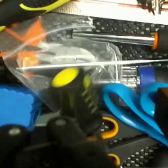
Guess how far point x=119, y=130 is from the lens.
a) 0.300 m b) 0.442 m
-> a) 0.300 m
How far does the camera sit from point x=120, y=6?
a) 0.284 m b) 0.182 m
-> a) 0.284 m
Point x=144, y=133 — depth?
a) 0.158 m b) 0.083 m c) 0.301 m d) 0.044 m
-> c) 0.301 m
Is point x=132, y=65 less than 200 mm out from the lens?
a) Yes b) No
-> b) No
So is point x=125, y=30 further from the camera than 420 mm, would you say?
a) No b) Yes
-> a) No
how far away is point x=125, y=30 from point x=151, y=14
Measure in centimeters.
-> 3.0 cm
